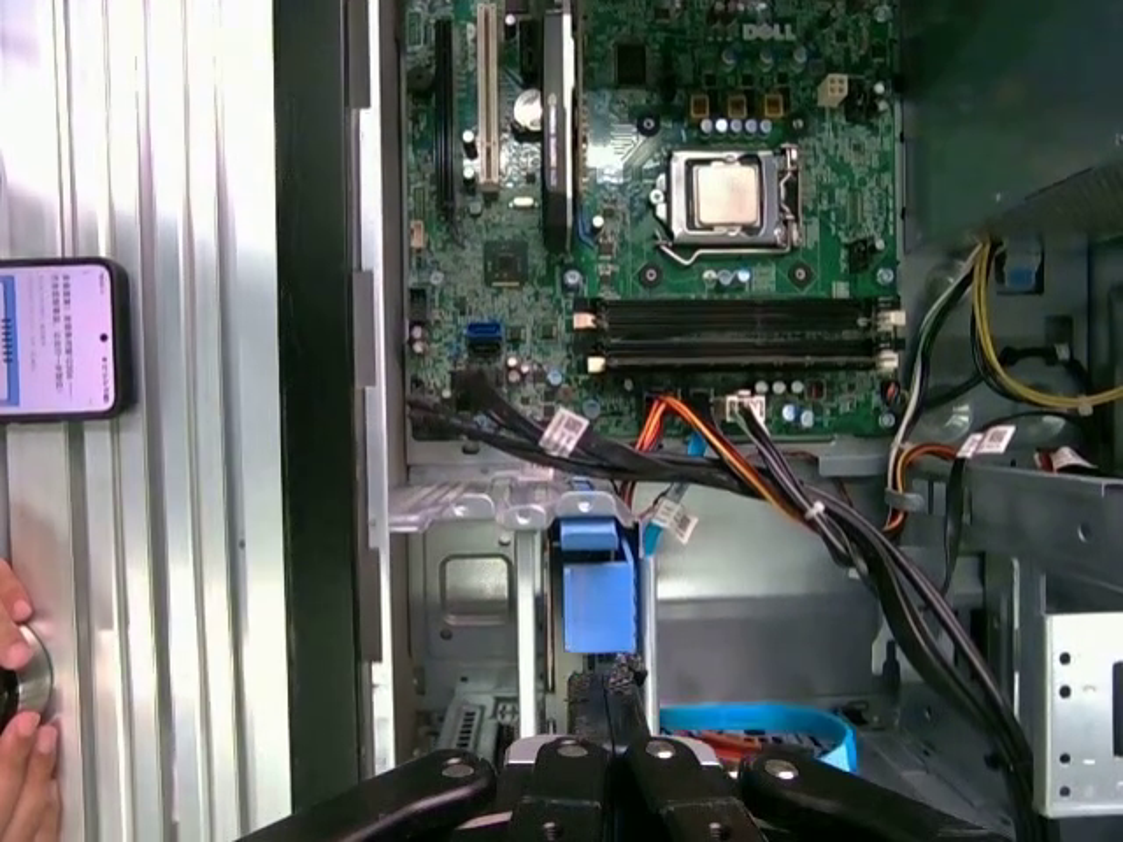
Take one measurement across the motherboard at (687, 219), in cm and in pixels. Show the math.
Actual size ≈ 24.3 cm
Opposite edges: (409, 219), (897, 219)
Size in the image = 897 - 409 = 488 px
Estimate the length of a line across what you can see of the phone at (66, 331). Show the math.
Actual size ≈ 7.8 cm
Opposite edges: (66, 258), (66, 418)
Size in the image = 418 - 258 = 160 px
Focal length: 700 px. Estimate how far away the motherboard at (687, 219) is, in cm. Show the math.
Distance = focal length * actual size / size in the image = 700 * 24.3 / 488 = 34.9 cm
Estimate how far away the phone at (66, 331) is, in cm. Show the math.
Distance = focal length * actual size / size in the image = 700 * 7.8 / 160 = 34.1 cm
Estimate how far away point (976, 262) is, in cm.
33.4
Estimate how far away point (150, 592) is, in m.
0.355
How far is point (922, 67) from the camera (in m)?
0.336
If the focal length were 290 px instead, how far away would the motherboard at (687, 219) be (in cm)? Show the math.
Distance = focal length * actual size / size in the image = 290 * 24.3 / 488 = 14.4 cm
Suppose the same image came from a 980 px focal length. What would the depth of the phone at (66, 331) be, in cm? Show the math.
Distance = focal length * actual size / size in the image = 980 * 7.8 / 160 = 47.8 cm
